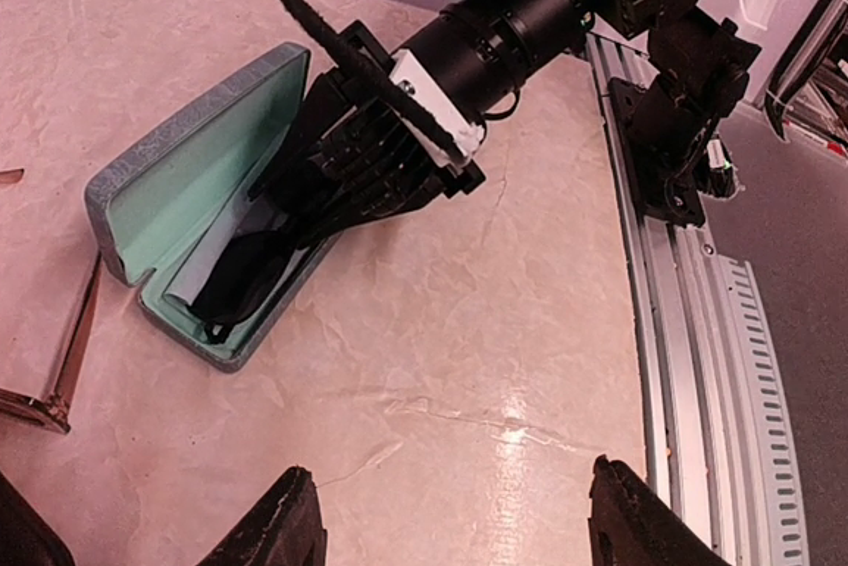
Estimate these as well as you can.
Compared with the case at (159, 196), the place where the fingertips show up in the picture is lower.
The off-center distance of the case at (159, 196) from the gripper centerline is 6 in left.
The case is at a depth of 9 in.
